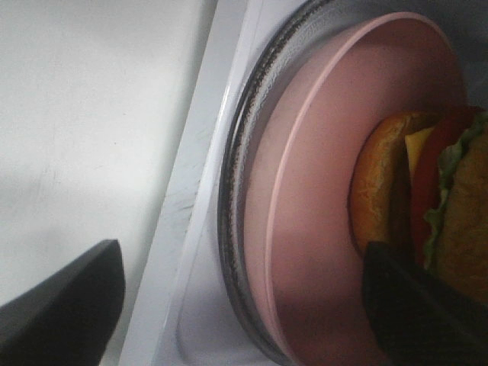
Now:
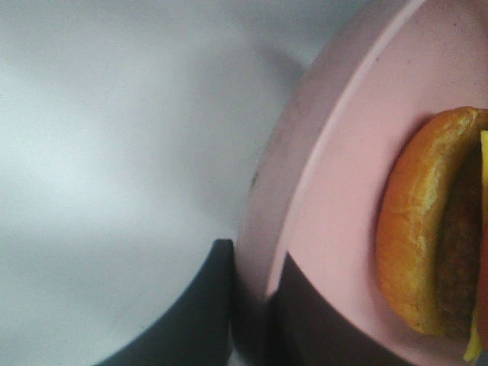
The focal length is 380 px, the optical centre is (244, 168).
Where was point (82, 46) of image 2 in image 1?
out of view
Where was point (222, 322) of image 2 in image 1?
on the gripper
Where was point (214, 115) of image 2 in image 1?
out of view
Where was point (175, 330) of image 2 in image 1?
on the gripper
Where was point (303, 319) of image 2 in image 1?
on the gripper
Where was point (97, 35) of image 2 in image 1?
out of view
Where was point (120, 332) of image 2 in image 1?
out of view
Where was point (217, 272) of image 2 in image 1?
on the gripper
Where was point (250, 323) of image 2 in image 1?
moved
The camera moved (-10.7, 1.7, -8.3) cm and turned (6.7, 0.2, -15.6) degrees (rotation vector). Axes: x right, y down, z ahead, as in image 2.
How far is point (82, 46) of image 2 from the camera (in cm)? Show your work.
In image 1: out of view, so can't triangulate
Estimated depth ≈ 18.0 cm
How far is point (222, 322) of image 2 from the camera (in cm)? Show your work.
In image 1: it moves with the camera, so can't triangulate
Estimated depth ≈ 7.4 cm
